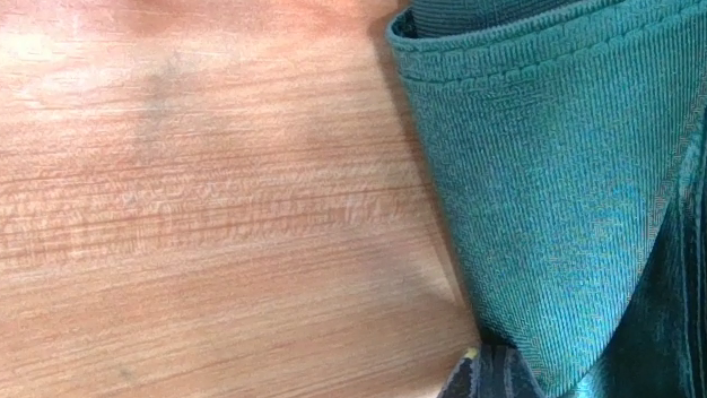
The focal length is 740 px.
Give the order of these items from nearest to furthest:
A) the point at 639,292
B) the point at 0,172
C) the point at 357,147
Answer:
the point at 0,172 < the point at 357,147 < the point at 639,292

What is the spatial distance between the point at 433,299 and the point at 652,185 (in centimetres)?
4.6

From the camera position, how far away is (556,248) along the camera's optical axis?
12.3 centimetres

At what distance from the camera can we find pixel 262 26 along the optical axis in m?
0.11

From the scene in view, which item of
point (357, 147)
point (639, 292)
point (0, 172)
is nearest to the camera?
point (0, 172)

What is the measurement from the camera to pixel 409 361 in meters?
0.14

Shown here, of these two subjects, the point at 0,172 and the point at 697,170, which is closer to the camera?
the point at 0,172

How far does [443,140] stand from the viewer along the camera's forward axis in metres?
0.12

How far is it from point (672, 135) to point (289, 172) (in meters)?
0.06

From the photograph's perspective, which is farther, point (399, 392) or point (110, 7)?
point (399, 392)

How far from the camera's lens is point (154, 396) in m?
0.11

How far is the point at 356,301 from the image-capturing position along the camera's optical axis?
0.421 ft

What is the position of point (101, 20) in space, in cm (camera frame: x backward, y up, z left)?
(-9.9, 2.1, 3.0)

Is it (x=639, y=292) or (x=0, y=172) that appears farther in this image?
(x=639, y=292)

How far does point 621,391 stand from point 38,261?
0.364 feet

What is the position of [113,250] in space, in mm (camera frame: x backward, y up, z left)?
(-105, -7, 31)

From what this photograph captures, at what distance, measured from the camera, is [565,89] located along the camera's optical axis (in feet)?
0.36

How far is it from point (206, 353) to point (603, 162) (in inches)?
2.73

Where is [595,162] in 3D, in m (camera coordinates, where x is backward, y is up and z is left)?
(-0.116, 0.006, -0.040)

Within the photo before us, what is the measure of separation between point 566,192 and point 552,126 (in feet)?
0.04

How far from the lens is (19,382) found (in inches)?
4.02

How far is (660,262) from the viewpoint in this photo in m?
0.14

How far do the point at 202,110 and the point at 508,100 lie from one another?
4.4 cm
